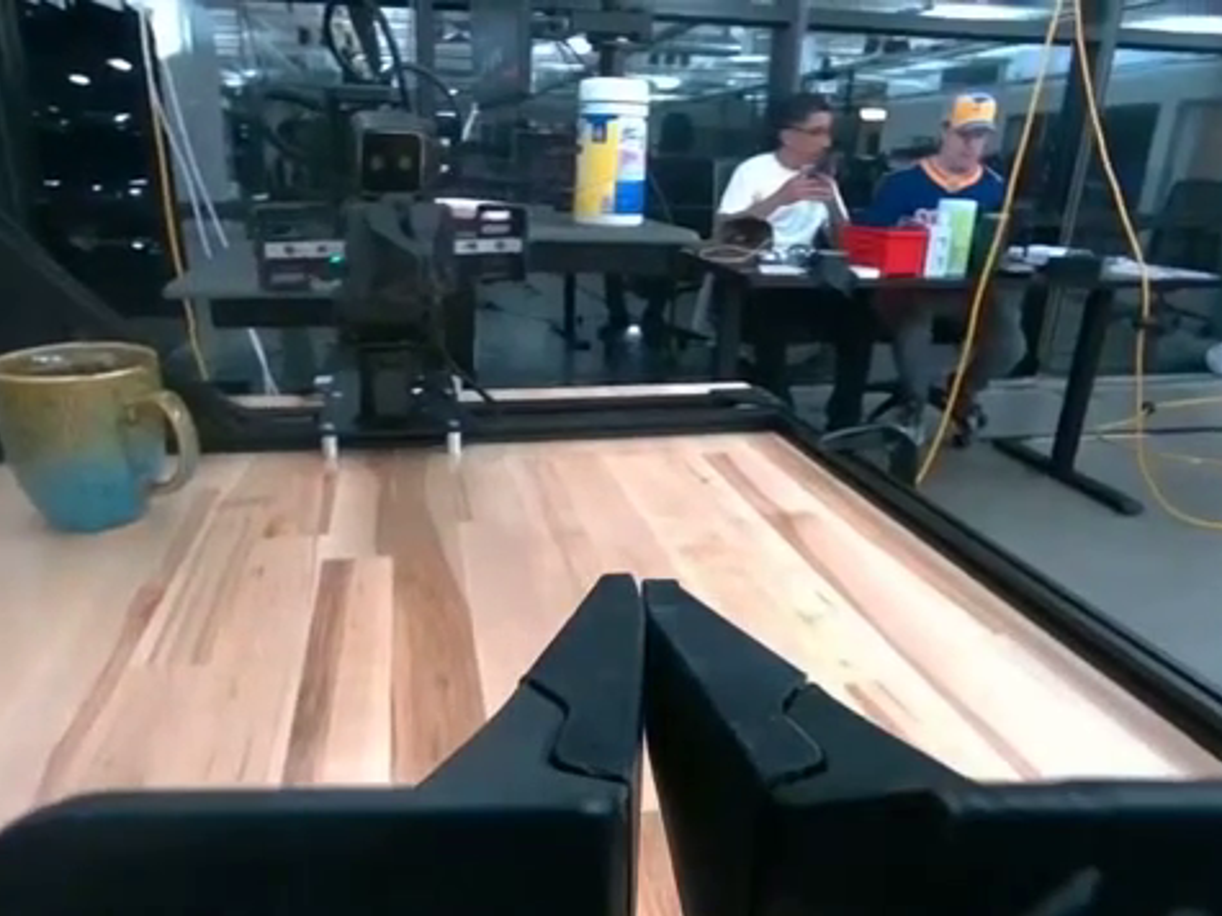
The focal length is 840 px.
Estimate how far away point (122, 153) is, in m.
3.279
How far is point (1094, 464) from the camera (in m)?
3.285
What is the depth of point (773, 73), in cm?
381.8
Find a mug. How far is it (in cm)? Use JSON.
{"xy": [83, 410], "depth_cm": 50.7}
